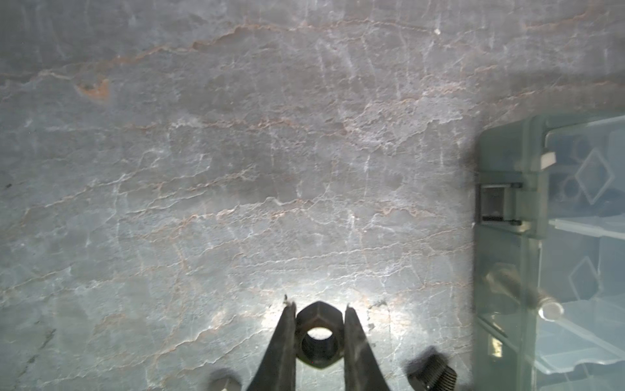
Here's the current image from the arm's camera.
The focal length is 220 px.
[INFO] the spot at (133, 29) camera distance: 0.137 m
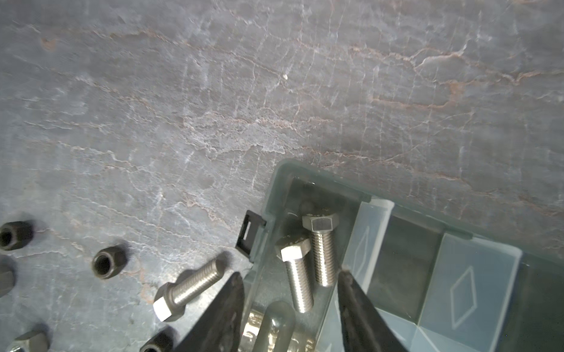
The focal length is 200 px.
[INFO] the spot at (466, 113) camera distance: 0.156 m
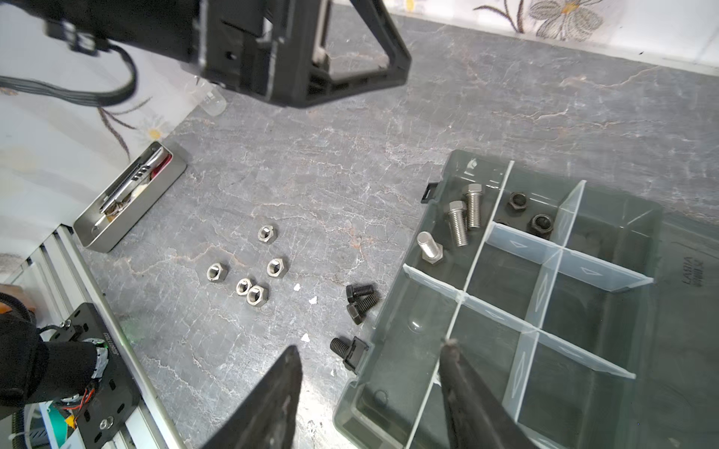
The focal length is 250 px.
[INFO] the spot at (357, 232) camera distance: 0.348 m
